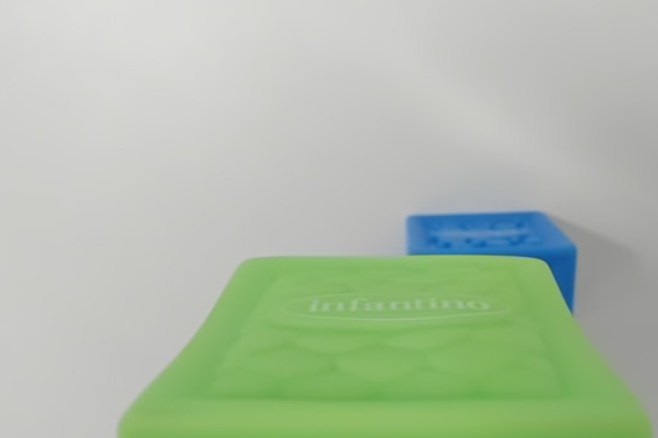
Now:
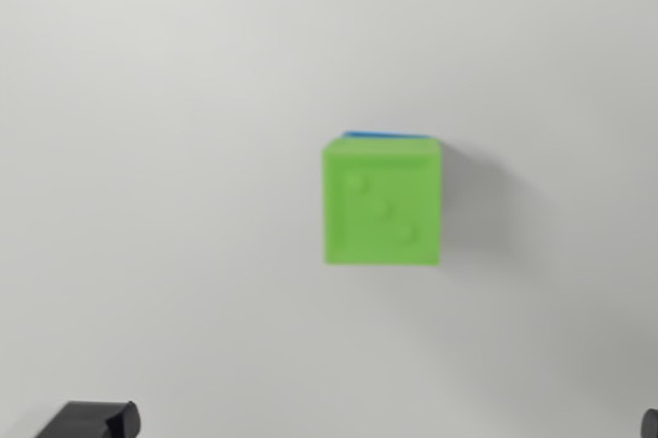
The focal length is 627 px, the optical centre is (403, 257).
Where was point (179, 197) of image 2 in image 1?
[168, 334]
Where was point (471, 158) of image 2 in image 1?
[605, 234]
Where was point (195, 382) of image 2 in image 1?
out of view
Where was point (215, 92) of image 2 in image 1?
[206, 175]
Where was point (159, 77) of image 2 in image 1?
[119, 162]
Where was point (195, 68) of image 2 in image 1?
[172, 143]
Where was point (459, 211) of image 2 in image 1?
[591, 314]
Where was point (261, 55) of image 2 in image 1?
[271, 112]
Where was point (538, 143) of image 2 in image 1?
out of view
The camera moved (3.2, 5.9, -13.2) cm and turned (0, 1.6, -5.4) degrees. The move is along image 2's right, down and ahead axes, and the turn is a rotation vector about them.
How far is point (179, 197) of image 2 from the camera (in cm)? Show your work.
Match in image 1: (168, 334)
Lens distortion: small
With the camera's turn undone = (168, 334) rotated by (0, -1.6, 5.4) degrees = (142, 311)
Shift in y = 311 − 197 = 114 px
Pixels from centre = 311 − 257 = 54 px
Depth = (focal length × move down − pixels from centre × move ahead) / shift = (627 × 5.9 − 54 × (-13.2)) / 114 = (3699.3 − (-712.8)) / 114 = 4412.1 / 114 = 38.7 cm
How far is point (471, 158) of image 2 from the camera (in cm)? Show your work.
Match in image 1: (605, 234)
Lens distortion: small
With the camera's turn undone = (605, 234) rotated by (0, -1.6, 5.4) degrees = (587, 252)
Shift in x = 587 − 471 = 116 px
Pixels from centre = 587 − 403 = 184 px
Depth = (focal length × move right − pixels from centre × move ahead) / shift = (627 × 3.2 − 184 × (-13.2)) / 116 = (2006.4 − (-2428.8)) / 116 = 4435.2 / 116 = 38.2 cm
